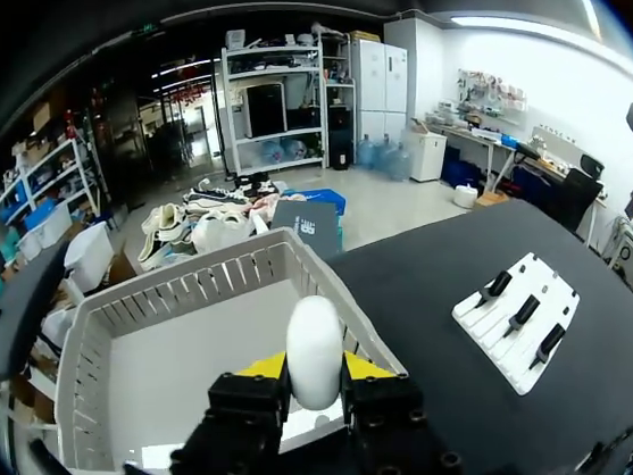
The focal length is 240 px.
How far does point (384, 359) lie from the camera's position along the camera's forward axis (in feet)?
0.515

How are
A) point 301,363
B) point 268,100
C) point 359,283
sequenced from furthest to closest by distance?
point 268,100
point 359,283
point 301,363

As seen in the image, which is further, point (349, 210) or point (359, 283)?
point (349, 210)

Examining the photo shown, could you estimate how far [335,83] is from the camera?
2694mm

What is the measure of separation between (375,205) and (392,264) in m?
1.945

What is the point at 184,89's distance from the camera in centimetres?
279.0

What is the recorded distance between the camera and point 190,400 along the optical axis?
0.188 m

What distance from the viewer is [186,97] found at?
2.890 metres

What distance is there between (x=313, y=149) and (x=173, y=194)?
2.042m

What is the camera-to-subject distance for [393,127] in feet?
10.271

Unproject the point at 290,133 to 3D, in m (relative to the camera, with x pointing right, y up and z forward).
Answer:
(-0.322, 1.296, 2.771)

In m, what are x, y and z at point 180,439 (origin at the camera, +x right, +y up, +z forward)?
(-0.143, -0.200, 0.148)

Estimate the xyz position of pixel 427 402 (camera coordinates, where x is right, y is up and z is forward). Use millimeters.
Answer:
(113, -162, 178)

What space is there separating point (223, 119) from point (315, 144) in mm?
1269

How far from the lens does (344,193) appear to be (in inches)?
97.02

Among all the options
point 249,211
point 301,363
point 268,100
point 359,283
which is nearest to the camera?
point 301,363

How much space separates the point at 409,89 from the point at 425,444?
153.09 inches

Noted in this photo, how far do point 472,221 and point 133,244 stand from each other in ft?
8.631

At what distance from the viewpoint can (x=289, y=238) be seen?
1.005 feet

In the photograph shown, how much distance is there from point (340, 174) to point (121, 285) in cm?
292.5

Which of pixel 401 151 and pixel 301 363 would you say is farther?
pixel 401 151

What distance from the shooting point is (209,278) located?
0.955 feet

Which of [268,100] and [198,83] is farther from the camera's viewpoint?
[198,83]
